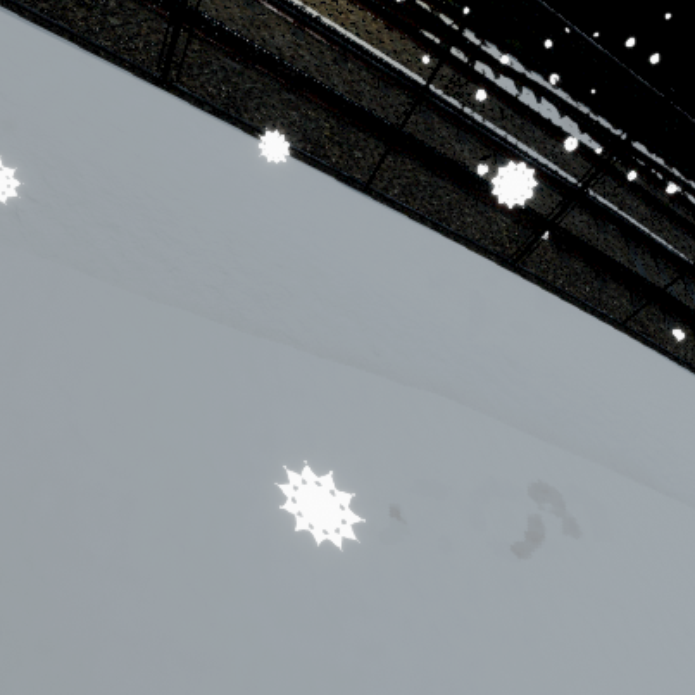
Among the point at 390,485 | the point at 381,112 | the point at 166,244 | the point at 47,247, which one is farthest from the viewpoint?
the point at 381,112

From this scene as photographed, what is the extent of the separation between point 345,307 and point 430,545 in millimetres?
2091

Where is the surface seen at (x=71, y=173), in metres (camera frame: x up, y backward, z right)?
(1.14, -3.89, -1.86)

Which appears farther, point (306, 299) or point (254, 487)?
point (306, 299)

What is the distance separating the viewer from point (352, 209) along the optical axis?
18.7 ft

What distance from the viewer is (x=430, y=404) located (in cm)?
394

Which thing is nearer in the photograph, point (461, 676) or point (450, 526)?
point (461, 676)

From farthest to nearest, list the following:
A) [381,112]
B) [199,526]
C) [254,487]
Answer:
[381,112] > [254,487] > [199,526]

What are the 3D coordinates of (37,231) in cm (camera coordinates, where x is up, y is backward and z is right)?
(69, -355, -194)

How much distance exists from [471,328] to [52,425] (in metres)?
3.82

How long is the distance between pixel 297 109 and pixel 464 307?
2.78 metres

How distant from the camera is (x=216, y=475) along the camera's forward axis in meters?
2.69

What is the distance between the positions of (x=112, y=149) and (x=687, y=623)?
5.42 m

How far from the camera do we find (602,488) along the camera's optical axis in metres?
4.33

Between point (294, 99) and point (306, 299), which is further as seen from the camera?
point (294, 99)

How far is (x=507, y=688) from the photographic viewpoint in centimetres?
266

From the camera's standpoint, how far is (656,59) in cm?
1233

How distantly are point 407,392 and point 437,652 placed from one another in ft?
5.83

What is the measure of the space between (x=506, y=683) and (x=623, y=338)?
555cm

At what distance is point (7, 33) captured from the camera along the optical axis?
467 cm

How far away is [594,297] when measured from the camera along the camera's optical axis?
737 cm

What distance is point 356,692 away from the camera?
2268 mm

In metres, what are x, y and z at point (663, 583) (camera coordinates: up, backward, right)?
(-1.76, -3.90, 2.33)
